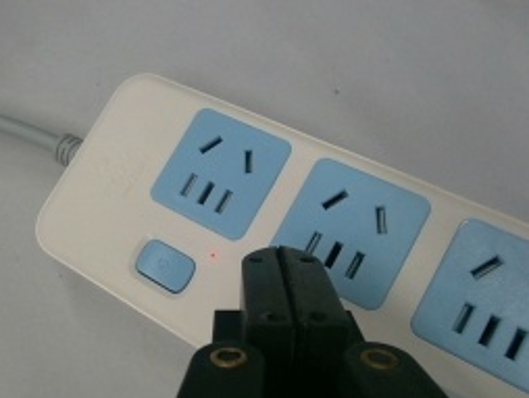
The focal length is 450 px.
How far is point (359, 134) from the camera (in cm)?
16.0
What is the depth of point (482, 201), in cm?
14.5
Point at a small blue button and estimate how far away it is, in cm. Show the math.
Position in the image: (165, 265)
Edges: (156, 282), (174, 249)
Apparent size = √((174 − 156)² + (282 − 249)²) = 38 px
Actual size ≈ 1.1 cm
Depth = focal length × actual size / apparent size = 450 × 1.1 / 38 = 13.0 cm
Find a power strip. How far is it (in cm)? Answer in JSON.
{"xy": [527, 317], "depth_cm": 10.8}
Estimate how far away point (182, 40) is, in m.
0.190
